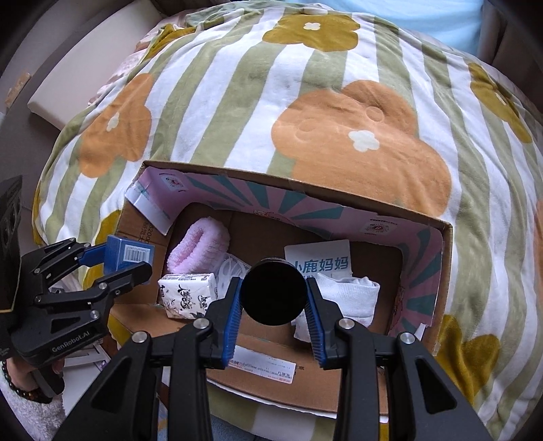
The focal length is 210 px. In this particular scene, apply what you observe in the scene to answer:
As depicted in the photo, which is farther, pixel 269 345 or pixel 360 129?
pixel 360 129

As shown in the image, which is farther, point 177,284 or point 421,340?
point 177,284

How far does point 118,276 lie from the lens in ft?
0.443

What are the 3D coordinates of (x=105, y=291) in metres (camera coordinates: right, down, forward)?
(-0.122, 0.044, 0.114)

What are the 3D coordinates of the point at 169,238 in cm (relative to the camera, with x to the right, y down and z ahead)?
(-13.4, 0.8, 25.3)

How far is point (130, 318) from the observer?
0.168 meters

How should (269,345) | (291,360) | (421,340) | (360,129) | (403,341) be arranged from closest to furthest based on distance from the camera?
(403,341), (421,340), (291,360), (269,345), (360,129)

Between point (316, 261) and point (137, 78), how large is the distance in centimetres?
56.9

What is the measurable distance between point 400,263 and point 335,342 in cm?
18.0

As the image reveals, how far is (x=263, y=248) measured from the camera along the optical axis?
0.786ft

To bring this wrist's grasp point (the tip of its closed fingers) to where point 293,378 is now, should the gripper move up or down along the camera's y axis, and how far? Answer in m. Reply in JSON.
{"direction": "down", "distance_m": 0.084}

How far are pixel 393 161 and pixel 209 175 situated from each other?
0.222 meters

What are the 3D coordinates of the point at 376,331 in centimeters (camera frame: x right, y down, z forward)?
(11.5, 10.9, 19.0)

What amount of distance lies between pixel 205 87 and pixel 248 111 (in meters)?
0.116

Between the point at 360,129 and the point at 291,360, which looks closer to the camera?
the point at 291,360

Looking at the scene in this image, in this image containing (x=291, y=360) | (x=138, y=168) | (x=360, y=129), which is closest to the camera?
(x=291, y=360)

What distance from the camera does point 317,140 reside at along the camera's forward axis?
0.852 ft

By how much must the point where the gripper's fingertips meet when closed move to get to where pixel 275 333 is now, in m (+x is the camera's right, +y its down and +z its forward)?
(0.003, 0.075, 0.082)

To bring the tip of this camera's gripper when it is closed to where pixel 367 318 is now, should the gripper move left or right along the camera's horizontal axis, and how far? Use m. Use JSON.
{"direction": "right", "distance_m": 0.078}

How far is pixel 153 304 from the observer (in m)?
0.232

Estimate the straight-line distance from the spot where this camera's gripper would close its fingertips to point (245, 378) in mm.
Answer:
80

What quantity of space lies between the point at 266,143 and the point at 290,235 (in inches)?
5.45

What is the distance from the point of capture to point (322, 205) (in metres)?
0.162

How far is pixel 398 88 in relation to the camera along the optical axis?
0.251 m

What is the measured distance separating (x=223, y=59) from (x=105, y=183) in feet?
1.175

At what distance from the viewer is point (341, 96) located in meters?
0.273

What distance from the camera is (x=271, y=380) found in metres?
0.136
